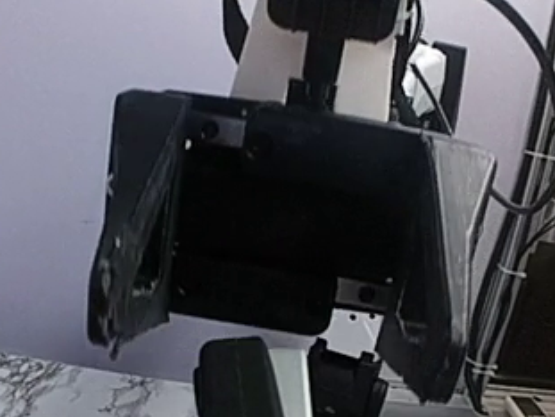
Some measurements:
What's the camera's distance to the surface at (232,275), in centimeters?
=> 18.4 cm
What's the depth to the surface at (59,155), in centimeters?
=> 75.1 cm
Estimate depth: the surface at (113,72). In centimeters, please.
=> 73.1 cm
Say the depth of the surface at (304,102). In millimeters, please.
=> 242 mm
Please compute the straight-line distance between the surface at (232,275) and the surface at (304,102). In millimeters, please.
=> 90 mm
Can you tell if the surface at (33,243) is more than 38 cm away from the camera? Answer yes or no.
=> Yes
